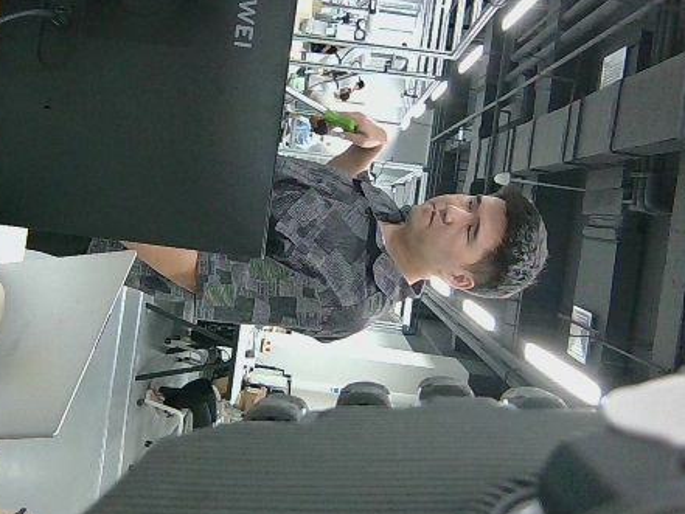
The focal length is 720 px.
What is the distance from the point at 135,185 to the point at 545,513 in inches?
28.58

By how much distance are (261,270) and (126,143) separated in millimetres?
410

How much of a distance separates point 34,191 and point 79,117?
0.096 metres

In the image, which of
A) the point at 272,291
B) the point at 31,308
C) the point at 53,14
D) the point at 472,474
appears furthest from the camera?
the point at 272,291

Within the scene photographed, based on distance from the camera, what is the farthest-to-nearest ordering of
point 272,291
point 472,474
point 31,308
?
point 272,291 → point 31,308 → point 472,474

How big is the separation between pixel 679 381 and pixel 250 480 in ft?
0.172

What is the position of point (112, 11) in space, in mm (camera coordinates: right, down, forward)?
(-242, -259, 735)

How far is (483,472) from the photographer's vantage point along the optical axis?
0.293ft

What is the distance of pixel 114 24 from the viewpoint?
0.736 metres

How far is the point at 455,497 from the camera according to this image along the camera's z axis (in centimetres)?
8.4

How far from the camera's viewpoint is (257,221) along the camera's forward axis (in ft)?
2.506

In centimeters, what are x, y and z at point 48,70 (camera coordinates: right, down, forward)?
(-31.2, -19.8, 74.2)

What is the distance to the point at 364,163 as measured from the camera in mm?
1477

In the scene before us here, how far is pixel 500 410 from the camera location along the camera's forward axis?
0.111 meters

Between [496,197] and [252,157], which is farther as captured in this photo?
[496,197]

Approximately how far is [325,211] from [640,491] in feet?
3.641

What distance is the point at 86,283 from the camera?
36.61 inches

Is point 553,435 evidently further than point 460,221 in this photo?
No

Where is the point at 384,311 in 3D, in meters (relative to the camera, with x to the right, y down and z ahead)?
(0.071, 0.092, 1.242)

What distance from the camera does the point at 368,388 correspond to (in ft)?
0.478

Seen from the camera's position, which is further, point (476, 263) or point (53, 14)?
point (476, 263)

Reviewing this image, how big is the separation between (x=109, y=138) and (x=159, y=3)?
15.2cm

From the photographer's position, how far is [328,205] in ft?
3.888
